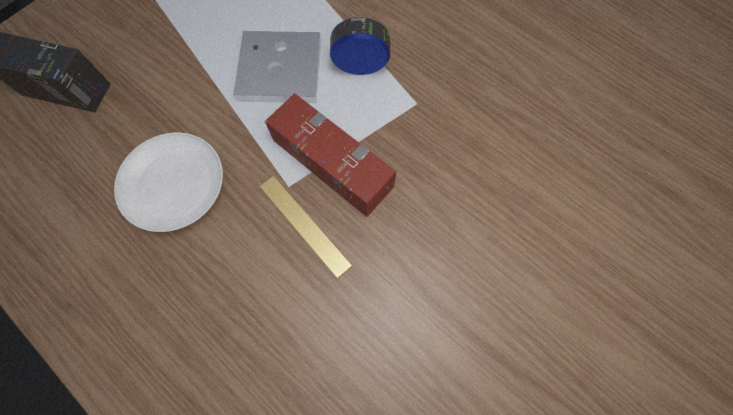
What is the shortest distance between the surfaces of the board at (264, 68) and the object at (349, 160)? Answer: 2 cm
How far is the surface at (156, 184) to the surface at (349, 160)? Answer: 27 cm
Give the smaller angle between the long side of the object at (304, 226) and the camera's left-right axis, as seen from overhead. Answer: 49°
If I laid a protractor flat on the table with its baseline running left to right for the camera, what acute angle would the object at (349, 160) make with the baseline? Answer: 41°
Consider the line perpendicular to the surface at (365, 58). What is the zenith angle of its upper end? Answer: 90°
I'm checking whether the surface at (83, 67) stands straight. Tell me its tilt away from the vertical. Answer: 0°
